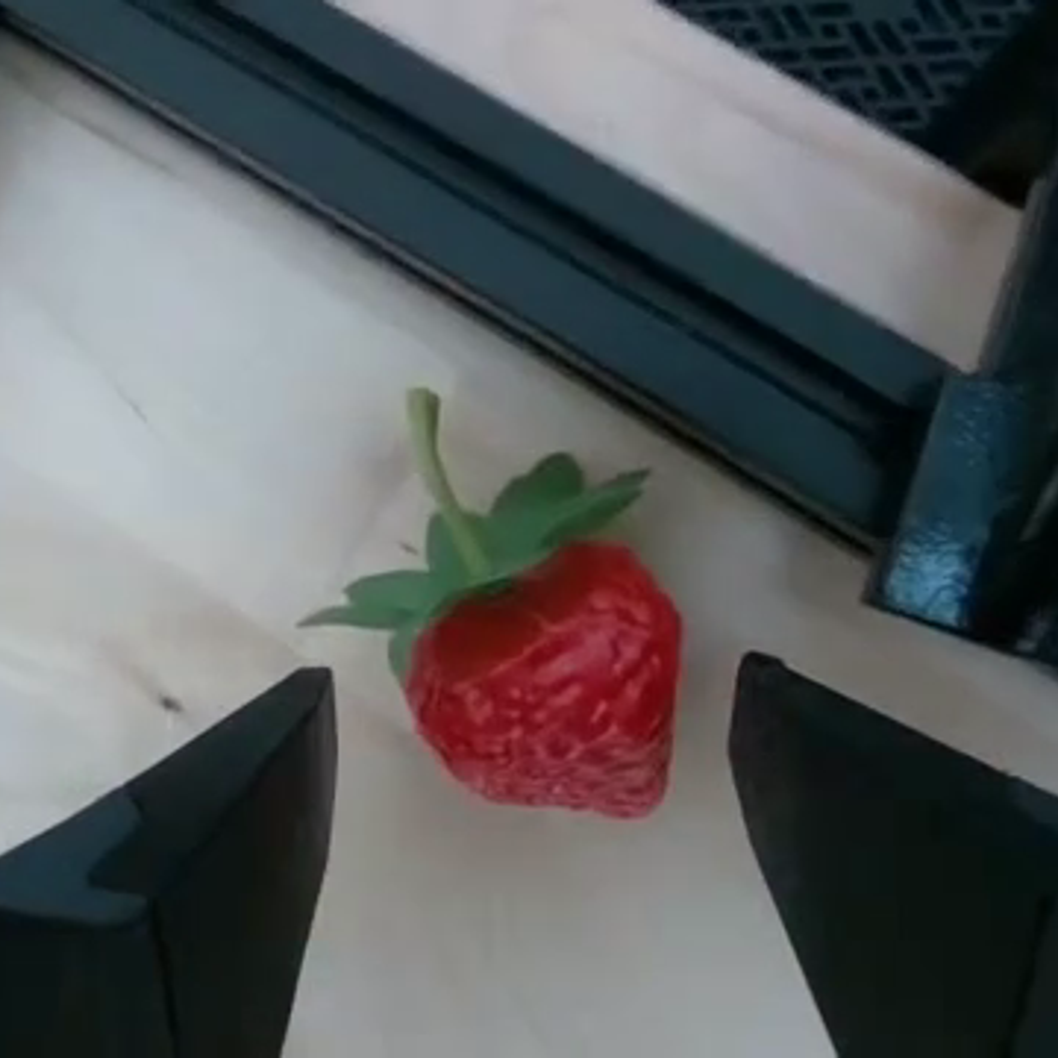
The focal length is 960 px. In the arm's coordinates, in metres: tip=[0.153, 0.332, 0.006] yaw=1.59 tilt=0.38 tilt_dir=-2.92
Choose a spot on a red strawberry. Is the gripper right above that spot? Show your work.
Red strawberry: at (551, 674)
Spot straight below the gripper: (526, 704)
Gap right in the picture ≈ 0.003 m
Gap up in the picture ≈ 0.005 m
Picture right, in the arm's axes = (cos(yaw), sin(yaw)) = (cos(1.59), sin(1.59)) = (-0.019, 1.000)
Picture up, in the arm's axes = (-sin(yaw), cos(yaw)) = (-1.000, -0.019)
Move = gap right × picture right + gap up × picture up = 0.003 × (-0.019, 1.000) + 0.005 × (-1.000, -0.019) = (-0.005, 0.003) m
Target = tip + move = (0.153, 0.332) + (-0.005, 0.003) = (0.148, 0.335) m
Length of the move = √((-0.005)² + 0.003²) = 0.006 m
Lined up (within 0.02 m)? 0.006 < 0.02, so yes
